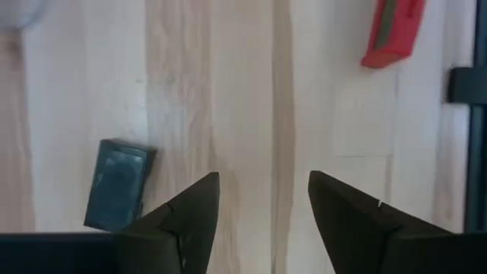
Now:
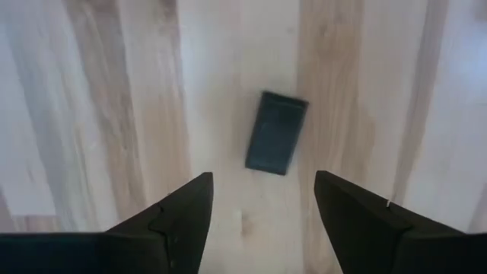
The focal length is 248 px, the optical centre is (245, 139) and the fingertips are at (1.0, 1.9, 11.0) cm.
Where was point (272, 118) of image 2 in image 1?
[109, 168]
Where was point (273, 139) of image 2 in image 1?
[113, 192]
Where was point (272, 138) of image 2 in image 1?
[111, 190]
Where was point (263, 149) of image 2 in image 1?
[104, 203]
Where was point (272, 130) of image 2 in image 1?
[112, 182]
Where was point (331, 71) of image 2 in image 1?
[183, 120]
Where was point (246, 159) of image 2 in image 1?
[86, 215]
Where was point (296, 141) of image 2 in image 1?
[142, 193]
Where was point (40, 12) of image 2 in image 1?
out of view
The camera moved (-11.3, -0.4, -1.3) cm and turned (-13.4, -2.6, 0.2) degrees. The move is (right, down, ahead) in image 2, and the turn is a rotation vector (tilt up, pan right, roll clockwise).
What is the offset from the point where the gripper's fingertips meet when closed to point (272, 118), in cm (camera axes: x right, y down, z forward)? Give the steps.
Same point in image 1: (109, 168)
Lens distortion: small
With the camera's turn undone = (109, 168) rotated by (13.4, 2.6, -0.2) degrees = (123, 110)
Shift in x = 123 − 272 = -149 px
Pixels from centre = 123 − 245 = -122 px
Depth = (focal length × move right − pixels from centre × move ahead) ÷ shift = (248 × (-11.3) − (-122) × (-1.3)) ÷ (-149) = (-2802.4 − 158.6) ÷ (-149) = -2961 ÷ (-149) = 19.9 cm
Right of the camera = (x − centre x) × depth ÷ focal length = (272 − 245) × 19.9 ÷ 248 = 2.2 cm
Down from the camera = (y − centre y) × depth ÷ focal length = (118 − 139) × 19.9 ÷ 248 = -1.7 cm
Offset = (right, down, depth) − fingertips = (2.2, -1.7, 19.9) − (1.0, 1.9, 11.0) = (1.2, -3.6, 8.9) cm
Between the fingers? no
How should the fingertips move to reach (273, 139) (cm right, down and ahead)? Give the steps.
Same point in image 1: (113, 192)
Lens distortion: small
With the camera's turn undone = (113, 192) rotated by (13.4, 2.6, -0.2) degrees = (130, 133)
Shift in x = 130 − 273 = -143 px
Pixels from centre = 130 − 245 = -115 px
Depth = (focal length × move right − pixels from centre × move ahead) ÷ shift = (248 × (-11.3) − (-115) × (-1.3)) ÷ (-143) = (-2802.4 − 149.5) ÷ (-143) = -2951.9 ÷ (-143) = 20.6 cm
Right of the camera = (x − centre x) × depth ÷ focal length = (273 − 245) × 20.6 ÷ 248 = 2.3 cm
Down from the camera = (y − centre y) × depth ÷ focal length = (139 − 139) × 20.6 ÷ 248 = 0.0 cm
Offset = (right, down, depth) − fingertips = (2.3, 0.0, 20.6) − (1.0, 1.9, 11.0) = (1.3, -1.9, 9.6) cm
Between the fingers? no
